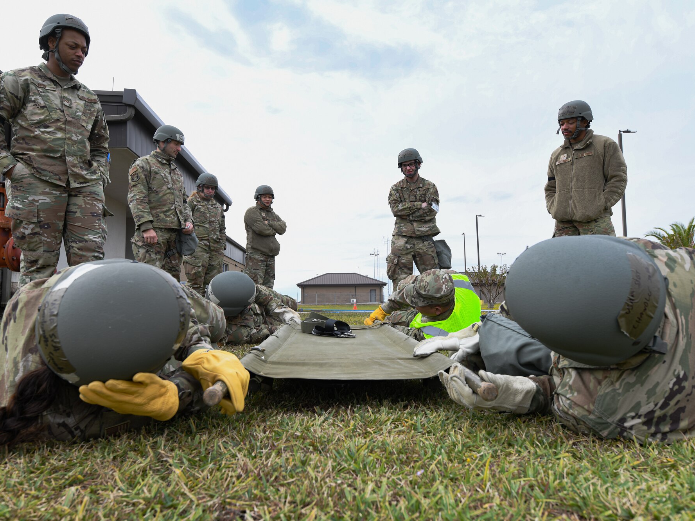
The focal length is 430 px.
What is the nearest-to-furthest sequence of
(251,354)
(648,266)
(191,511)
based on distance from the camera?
1. (191,511)
2. (648,266)
3. (251,354)

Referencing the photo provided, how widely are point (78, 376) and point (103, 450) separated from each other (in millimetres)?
341

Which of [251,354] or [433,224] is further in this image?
[433,224]

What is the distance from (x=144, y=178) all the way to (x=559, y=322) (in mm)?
5026

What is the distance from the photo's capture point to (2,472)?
55.9 inches

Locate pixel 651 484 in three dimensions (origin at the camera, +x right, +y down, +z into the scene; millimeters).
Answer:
(881, 652, 1246)

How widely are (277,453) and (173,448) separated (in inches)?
15.8

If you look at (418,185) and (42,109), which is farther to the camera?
(418,185)

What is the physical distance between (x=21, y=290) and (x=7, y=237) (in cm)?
470

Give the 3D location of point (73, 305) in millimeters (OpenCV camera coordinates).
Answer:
(-895, 147, 1413)

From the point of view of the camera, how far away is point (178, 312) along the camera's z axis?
61.2 inches

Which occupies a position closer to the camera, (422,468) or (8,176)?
(422,468)

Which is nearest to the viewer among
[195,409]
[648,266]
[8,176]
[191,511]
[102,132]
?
[191,511]

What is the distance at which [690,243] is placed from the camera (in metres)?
16.8

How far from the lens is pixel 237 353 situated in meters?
4.05

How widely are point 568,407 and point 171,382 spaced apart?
5.08 ft

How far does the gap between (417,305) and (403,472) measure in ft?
7.99

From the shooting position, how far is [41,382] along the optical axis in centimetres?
155

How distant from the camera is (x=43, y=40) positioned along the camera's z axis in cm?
339

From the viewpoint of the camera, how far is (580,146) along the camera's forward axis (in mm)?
4517

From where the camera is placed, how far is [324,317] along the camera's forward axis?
446cm

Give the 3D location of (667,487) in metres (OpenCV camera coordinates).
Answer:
(0.91, 0.65, 1.22)

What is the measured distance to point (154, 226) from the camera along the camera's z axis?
17.1 ft
